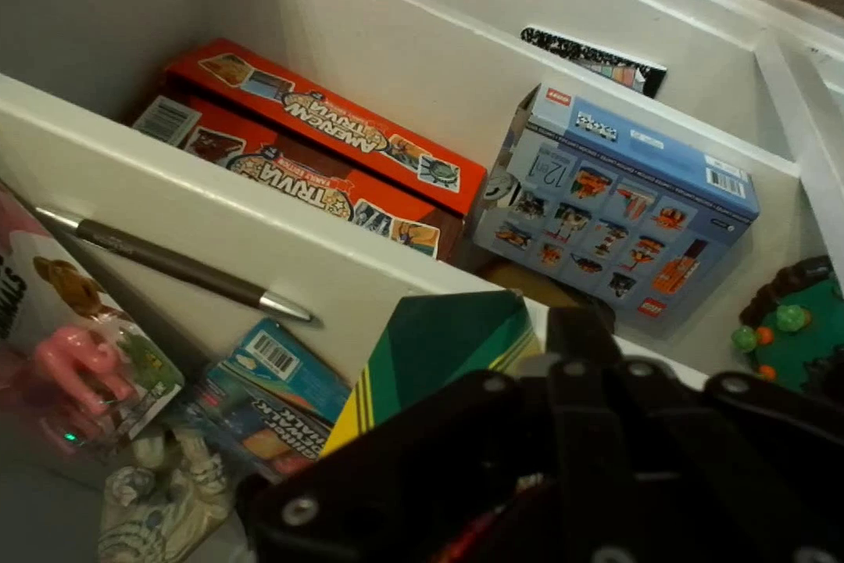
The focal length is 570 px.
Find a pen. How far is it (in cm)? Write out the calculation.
Position in the image: (173, 261)
Edges: (34, 209), (321, 323)
Size in the image = √((321 − 34)² + (323 − 209)²) = 309 px
Real size ≈ 14.0 cm
Distance = focal length × real size ÷ size in the image = 570 × 14.0 ÷ 309 = 25.8 cm
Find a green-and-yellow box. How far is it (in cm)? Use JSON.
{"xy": [441, 352], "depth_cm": 21.6}
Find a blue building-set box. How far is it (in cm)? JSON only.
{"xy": [611, 210], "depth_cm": 45.1}
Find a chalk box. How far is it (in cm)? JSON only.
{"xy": [276, 399], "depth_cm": 27.8}
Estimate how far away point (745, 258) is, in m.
0.518
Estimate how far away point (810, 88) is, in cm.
54.0
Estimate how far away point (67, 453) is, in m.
0.338
